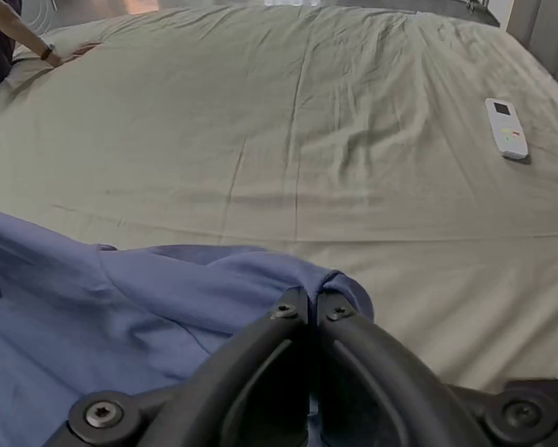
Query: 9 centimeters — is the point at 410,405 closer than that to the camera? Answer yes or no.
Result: yes
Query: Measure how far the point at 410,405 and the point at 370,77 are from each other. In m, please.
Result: 0.512
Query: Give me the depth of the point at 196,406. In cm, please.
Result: 5.8
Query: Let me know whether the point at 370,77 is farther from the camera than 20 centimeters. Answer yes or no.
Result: yes
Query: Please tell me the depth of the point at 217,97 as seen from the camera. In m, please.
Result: 0.445
